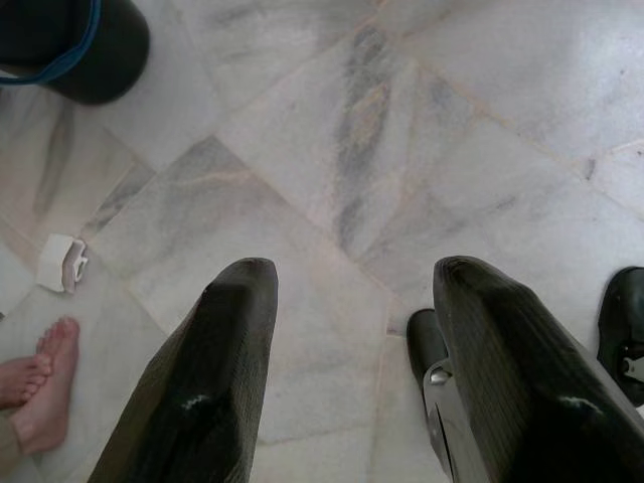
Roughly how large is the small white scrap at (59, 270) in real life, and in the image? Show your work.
Physical size ≈ 11.2 cm
Endpoints: (52, 290), (71, 236)
Apparent size = √((71 - 52)² + (290 - 236)²) = 57 px
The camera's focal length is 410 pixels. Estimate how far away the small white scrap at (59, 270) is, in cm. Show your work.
Distance from the camera = focal length × physical size / apparent size = 410 × 11.2 / 57 = 80.6 cm
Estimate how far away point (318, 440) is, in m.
0.659
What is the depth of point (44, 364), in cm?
76.4
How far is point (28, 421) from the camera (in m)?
0.734
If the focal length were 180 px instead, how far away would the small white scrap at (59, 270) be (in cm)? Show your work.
Distance from the camera = focal length × physical size / apparent size = 180 × 11.2 / 57 = 35.4 cm
